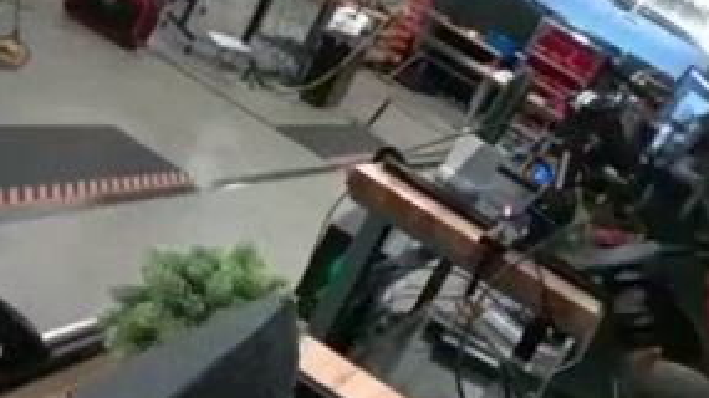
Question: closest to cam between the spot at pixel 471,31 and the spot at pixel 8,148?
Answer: spot at pixel 8,148

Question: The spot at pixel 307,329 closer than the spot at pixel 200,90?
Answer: yes

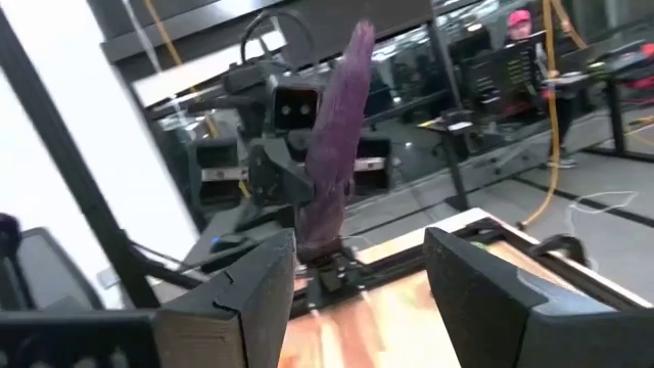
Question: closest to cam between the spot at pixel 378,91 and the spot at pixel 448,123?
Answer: spot at pixel 448,123

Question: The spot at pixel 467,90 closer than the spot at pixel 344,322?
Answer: no

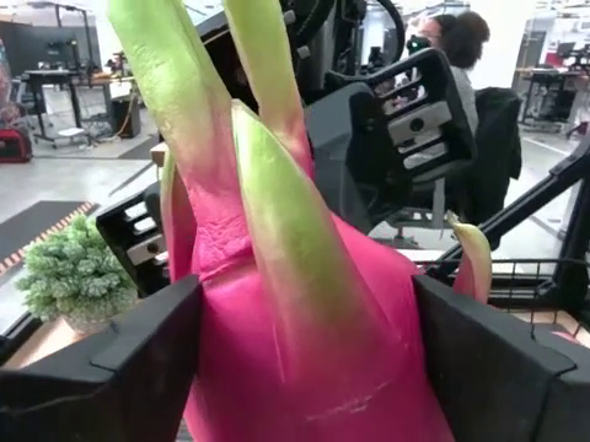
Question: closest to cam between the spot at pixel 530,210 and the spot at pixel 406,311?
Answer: spot at pixel 406,311

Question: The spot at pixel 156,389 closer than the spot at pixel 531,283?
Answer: yes

